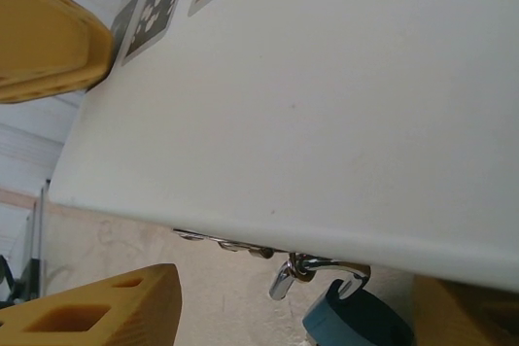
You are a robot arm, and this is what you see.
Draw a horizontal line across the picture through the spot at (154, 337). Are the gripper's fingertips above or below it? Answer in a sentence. In the picture, the gripper's fingertips are above the spot at (154, 337).
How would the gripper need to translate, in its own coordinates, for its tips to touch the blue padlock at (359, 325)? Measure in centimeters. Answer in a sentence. Move 1.7 centimetres to the right, 1.8 centimetres down and 0.1 centimetres forward.
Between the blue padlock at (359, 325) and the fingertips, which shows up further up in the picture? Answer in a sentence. In the picture, the fingertips appear further up.
